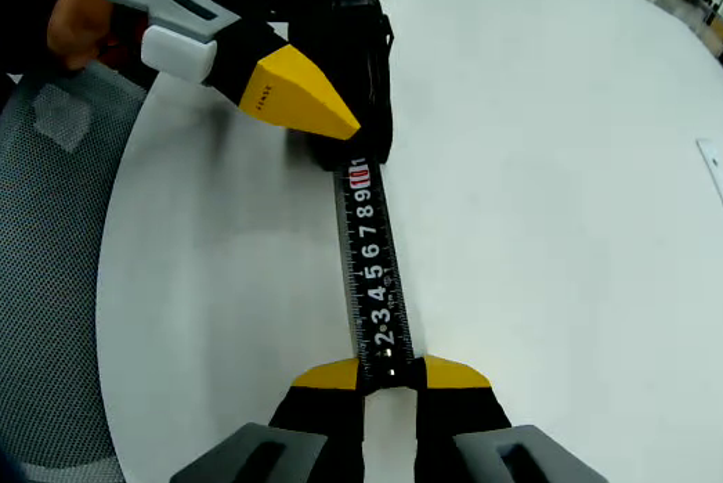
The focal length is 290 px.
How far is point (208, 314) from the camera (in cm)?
13.0
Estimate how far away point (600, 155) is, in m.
0.164
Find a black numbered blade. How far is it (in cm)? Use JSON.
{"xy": [379, 323], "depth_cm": 11.2}
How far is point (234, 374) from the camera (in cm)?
11.9
